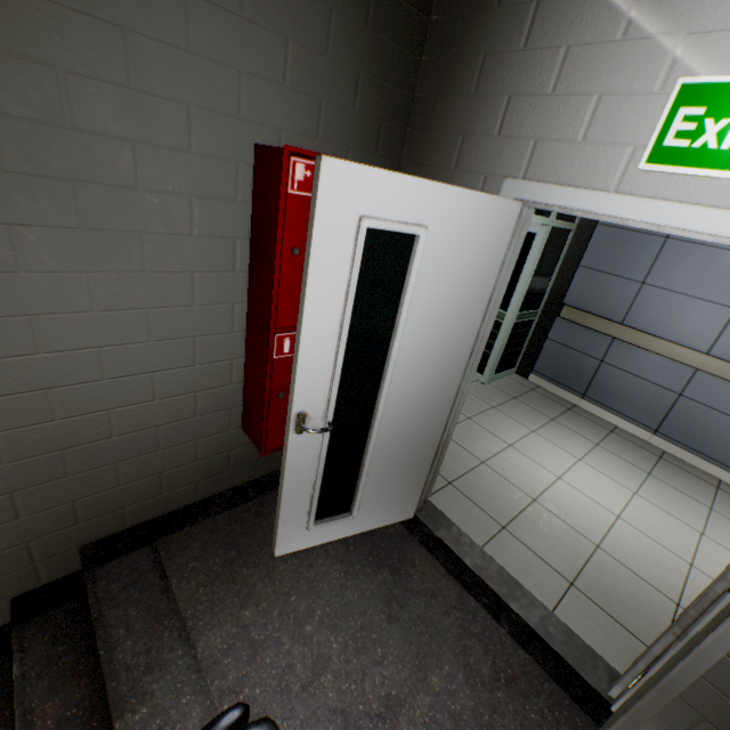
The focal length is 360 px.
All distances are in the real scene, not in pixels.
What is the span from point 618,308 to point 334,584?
425cm

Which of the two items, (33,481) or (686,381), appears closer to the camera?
(33,481)

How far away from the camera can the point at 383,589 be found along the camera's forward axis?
6.87 ft

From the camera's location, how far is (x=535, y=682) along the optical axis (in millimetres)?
1817

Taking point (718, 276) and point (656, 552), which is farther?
point (718, 276)

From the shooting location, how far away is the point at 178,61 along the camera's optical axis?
4.43ft

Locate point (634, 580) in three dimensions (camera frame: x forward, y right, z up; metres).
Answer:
(2.48, 1.83, -1.46)

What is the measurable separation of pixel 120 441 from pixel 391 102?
230cm

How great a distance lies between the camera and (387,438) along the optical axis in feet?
6.74

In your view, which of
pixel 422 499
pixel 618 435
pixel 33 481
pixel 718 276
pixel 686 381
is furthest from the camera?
pixel 618 435

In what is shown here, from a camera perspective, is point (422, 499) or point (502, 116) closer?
point (502, 116)

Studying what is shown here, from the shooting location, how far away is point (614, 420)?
4445mm

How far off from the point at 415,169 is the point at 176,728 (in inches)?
113

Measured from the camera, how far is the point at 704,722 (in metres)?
1.52

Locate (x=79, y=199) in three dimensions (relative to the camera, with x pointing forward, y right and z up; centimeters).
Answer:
(135, -105, 61)

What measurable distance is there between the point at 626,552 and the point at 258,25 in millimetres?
3801

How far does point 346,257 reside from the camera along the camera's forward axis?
1431 mm

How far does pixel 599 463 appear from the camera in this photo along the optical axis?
3637 mm

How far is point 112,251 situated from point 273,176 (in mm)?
728

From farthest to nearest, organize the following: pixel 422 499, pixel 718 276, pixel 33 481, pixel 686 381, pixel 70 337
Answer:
pixel 686 381, pixel 718 276, pixel 422 499, pixel 33 481, pixel 70 337

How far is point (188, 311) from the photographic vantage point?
70.5 inches

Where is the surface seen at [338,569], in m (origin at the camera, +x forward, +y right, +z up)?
(2.14, -0.16, -1.20)

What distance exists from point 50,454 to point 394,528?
1.96 meters
